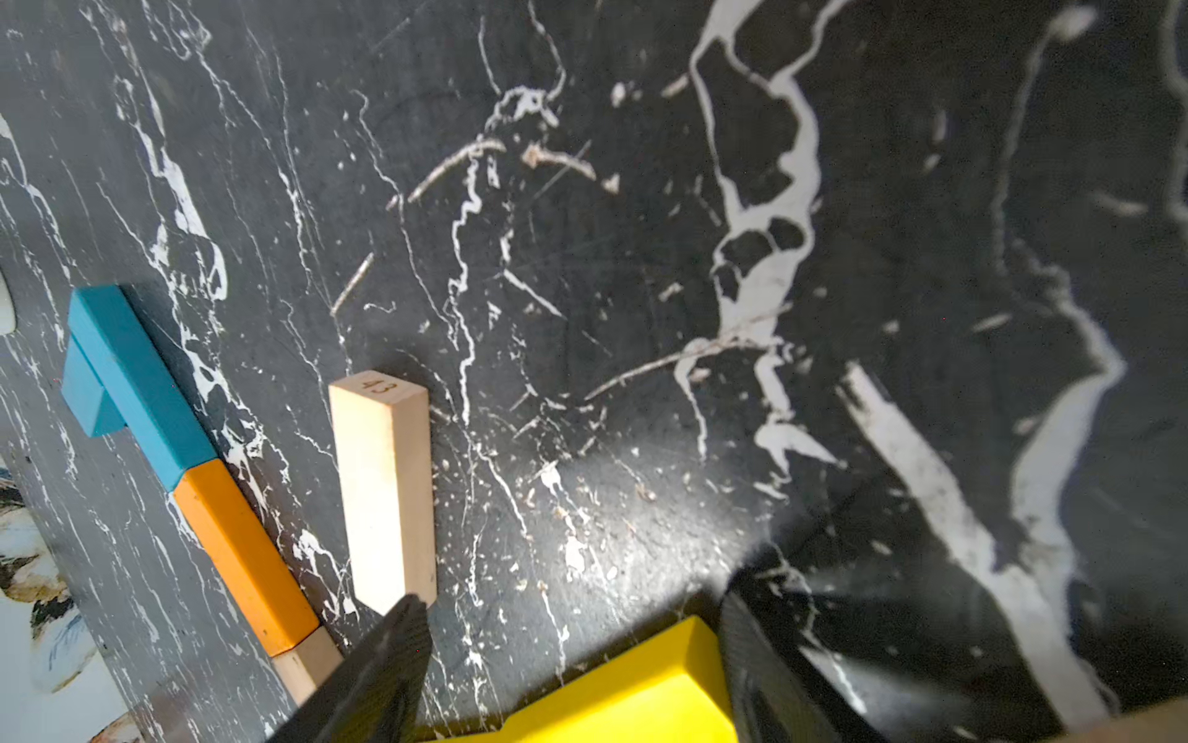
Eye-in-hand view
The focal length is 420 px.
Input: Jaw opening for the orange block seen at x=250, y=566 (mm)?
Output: 28 mm
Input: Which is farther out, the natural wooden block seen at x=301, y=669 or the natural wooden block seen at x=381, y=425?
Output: The natural wooden block seen at x=301, y=669
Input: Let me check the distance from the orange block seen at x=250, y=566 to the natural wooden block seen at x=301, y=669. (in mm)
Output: 49 mm
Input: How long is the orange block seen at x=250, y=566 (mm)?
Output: 88 mm
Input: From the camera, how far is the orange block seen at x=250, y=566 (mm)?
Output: 188 mm
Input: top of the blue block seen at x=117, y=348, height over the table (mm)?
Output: 16 mm
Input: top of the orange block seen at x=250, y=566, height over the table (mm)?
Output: 16 mm
